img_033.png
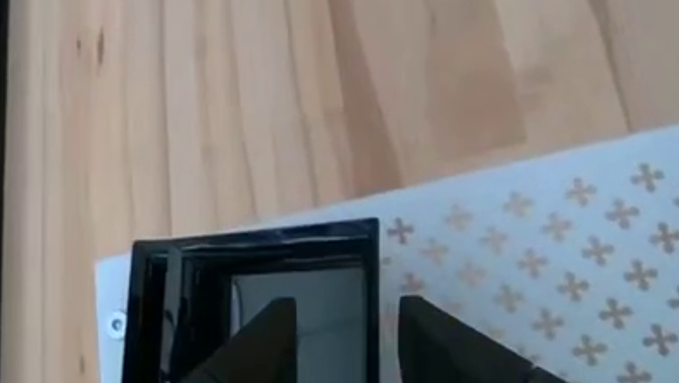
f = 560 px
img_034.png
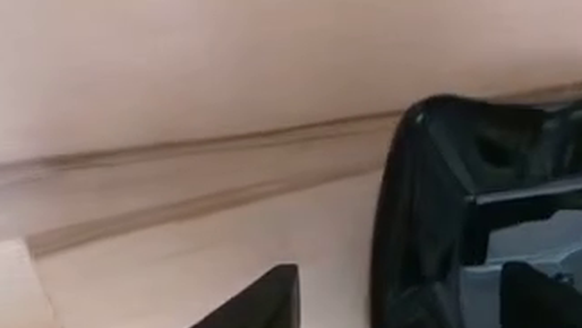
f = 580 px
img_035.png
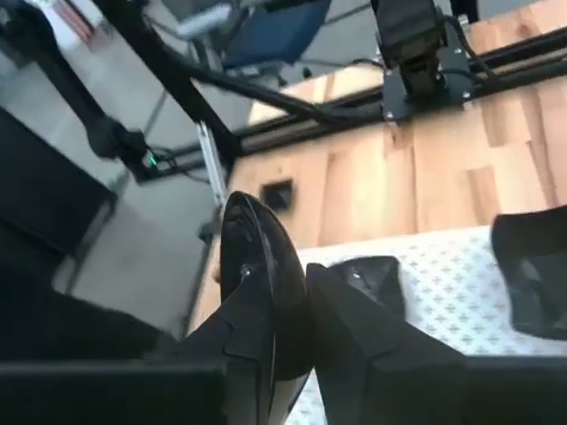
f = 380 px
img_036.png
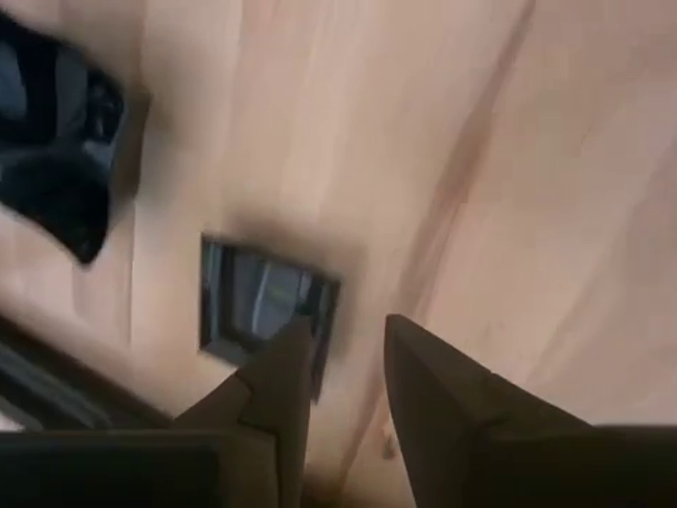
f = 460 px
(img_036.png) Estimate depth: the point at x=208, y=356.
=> 23.3 centimeters
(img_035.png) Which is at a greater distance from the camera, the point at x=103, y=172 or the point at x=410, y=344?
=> the point at x=103, y=172
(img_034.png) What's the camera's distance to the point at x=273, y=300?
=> 8.7 centimeters
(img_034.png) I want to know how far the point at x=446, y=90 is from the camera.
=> 10.5 centimeters
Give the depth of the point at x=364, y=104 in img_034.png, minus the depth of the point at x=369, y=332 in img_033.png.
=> -2.3 centimeters
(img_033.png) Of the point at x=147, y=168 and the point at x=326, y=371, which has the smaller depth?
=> the point at x=326, y=371
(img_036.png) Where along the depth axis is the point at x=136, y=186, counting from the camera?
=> 20.3 centimeters
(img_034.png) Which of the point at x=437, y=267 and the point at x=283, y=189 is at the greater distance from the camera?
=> the point at x=283, y=189
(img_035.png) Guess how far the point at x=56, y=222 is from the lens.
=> 230.1 centimeters
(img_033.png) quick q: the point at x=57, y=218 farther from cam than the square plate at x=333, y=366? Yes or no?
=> yes
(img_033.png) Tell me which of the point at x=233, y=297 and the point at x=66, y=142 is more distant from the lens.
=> the point at x=66, y=142
